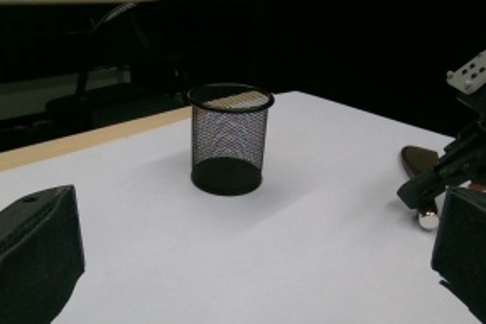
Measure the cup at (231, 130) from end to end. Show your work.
Actual size: about 12.6 cm
Opposite edges: (231, 83), (231, 194)
Size in pixels = 194 - 83 = 111 px
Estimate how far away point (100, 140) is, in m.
0.539
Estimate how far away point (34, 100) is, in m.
1.572
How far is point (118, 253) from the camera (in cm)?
31.3
